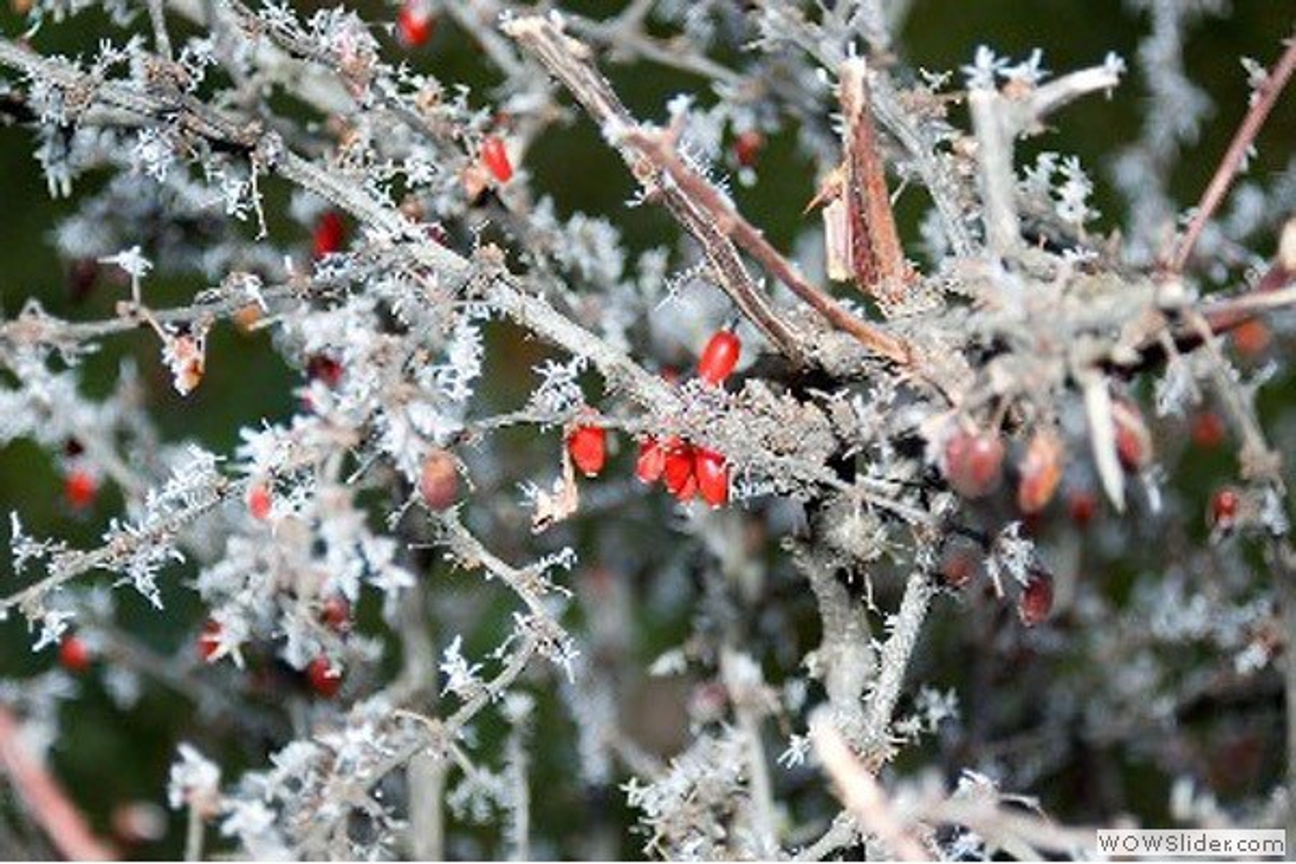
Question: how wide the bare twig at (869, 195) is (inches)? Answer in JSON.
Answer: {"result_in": 0.2}

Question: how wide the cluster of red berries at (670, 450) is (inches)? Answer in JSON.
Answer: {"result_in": 0.8}

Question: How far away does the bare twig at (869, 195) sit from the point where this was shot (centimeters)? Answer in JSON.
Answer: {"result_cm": 34.1}

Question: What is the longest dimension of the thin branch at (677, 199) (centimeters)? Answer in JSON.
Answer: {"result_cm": 5.4}

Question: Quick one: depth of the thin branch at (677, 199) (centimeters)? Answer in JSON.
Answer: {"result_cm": 32.3}

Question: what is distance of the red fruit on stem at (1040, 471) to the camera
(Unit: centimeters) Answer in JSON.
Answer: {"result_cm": 29.0}

